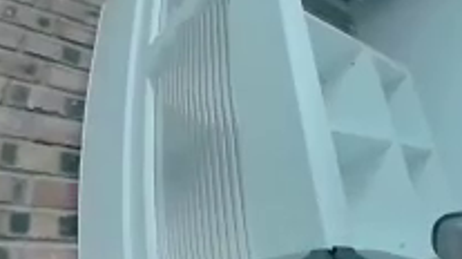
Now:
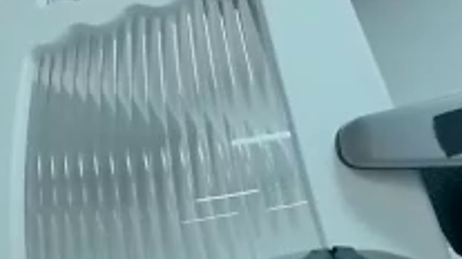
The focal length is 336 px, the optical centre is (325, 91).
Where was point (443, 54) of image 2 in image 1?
out of view
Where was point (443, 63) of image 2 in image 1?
out of view
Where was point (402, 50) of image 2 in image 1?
out of view
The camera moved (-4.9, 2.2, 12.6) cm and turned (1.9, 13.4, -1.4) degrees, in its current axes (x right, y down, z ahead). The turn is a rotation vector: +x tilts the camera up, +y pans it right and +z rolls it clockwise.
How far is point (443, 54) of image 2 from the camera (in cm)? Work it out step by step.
In image 1: out of view, so can't triangulate
Depth by eye ~ 132.7 cm
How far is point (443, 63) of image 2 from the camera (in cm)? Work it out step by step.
In image 1: out of view, so can't triangulate
Depth by eye ~ 132.0 cm
